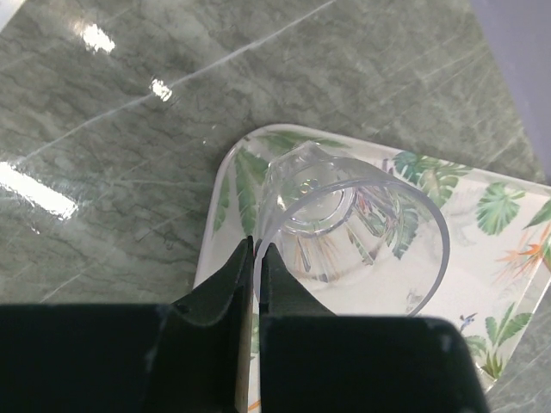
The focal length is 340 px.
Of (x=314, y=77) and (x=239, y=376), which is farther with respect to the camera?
(x=314, y=77)

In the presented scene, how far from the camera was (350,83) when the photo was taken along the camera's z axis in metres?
0.24

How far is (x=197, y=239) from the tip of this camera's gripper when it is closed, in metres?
0.10

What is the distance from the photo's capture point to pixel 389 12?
0.23 meters

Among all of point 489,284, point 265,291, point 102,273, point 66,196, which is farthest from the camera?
point 489,284

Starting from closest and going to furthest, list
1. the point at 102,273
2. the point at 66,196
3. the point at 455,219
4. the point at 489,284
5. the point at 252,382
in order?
1. the point at 252,382
2. the point at 66,196
3. the point at 102,273
4. the point at 455,219
5. the point at 489,284

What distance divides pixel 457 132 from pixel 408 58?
0.09 m

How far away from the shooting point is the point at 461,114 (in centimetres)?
29.0

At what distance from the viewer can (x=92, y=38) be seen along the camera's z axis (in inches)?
6.84

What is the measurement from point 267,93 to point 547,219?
0.38m

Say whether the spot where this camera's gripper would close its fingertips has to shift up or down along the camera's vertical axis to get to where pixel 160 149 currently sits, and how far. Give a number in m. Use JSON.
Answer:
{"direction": "up", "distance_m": 0.054}

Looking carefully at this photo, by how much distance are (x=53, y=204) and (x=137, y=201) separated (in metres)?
0.05

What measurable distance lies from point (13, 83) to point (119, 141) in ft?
0.18

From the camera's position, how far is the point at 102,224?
0.21 meters

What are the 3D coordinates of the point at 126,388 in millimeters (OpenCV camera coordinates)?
(-13, 16, 29)

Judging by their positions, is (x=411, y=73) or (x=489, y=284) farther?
(x=489, y=284)

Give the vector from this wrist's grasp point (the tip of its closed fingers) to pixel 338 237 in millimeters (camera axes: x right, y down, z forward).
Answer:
(51, 2, 87)

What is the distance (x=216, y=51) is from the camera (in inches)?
7.81

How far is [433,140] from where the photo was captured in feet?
0.94

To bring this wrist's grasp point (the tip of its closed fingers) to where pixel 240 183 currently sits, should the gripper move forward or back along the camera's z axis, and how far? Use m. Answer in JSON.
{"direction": "forward", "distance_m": 0.081}

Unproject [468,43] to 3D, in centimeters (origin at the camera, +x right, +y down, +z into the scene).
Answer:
(15.5, -13.2, 26.6)

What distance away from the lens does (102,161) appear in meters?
0.20

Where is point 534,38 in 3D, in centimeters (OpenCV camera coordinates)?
(20.4, -13.4, 26.2)

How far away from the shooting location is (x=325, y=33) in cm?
21.9

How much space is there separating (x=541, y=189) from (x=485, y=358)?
248mm

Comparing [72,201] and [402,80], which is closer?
[72,201]

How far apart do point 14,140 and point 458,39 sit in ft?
1.02
